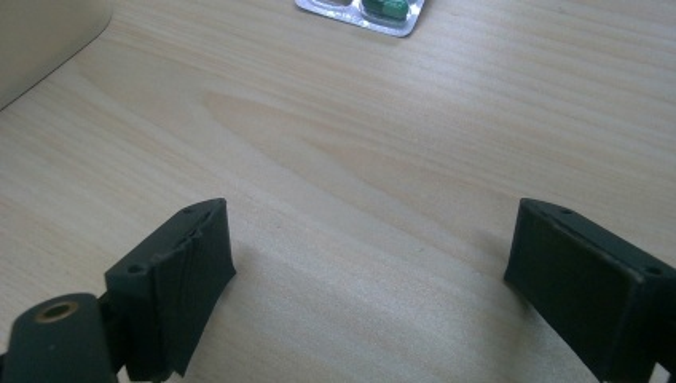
Taking depth into account, what's the distance between the surface at (236,117) and the surface at (488,351) in mm? Roughly is fine. Spell it out.
one hundred twelve millimetres
How much is the distance from the surface at (510,227) to the surface at (581,184) in mm? Roughly is fine. Spell it out.
thirty-two millimetres
Of the surface at (488,351) and the surface at (624,195), which has the smaller depth?
the surface at (488,351)
So is the surface at (236,117) further from the camera than 200 millimetres, would you say?
no
